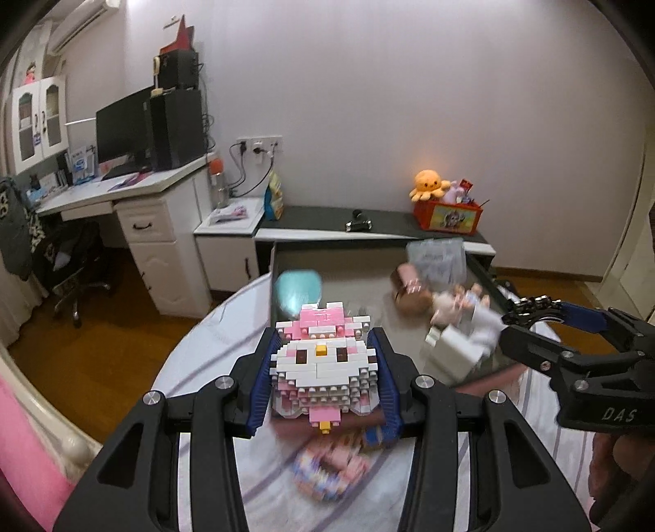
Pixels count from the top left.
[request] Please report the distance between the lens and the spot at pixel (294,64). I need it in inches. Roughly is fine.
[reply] ~37 inches.
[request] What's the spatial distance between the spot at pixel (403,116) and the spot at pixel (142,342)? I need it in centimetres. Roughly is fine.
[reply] ~179 centimetres.
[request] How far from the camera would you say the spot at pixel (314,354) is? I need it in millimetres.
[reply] ~96 millimetres.
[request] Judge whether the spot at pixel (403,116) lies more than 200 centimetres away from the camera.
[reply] No.
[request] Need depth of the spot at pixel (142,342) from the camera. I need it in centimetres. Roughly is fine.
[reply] ~104 centimetres.
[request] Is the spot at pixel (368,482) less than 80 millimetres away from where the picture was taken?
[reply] No.
